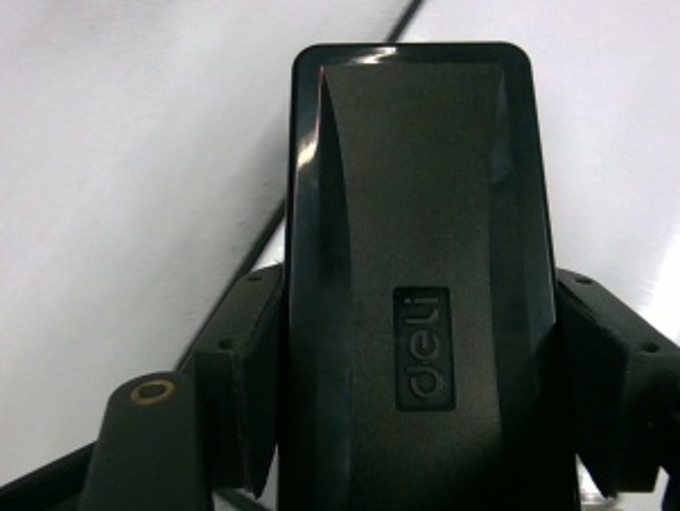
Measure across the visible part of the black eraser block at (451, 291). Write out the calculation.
True size ≈ 4.2 cm
Opposite edges: (288, 293), (554, 290)
Size in pixels = √((554 − 288)² + (293 − 290)²) = 266 px
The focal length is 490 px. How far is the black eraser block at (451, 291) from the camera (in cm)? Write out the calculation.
Distance from the camera = focal length × true size ÷ size in pixels = 490 × 4.2 ÷ 266 = 7.7 cm
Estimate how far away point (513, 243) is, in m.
0.080
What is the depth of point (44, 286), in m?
0.128
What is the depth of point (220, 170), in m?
0.134
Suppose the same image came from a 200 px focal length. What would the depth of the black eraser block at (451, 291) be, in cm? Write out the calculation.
Distance from the camera = focal length × true size ÷ size in pixels = 200 × 4.2 ÷ 266 = 3.2 cm
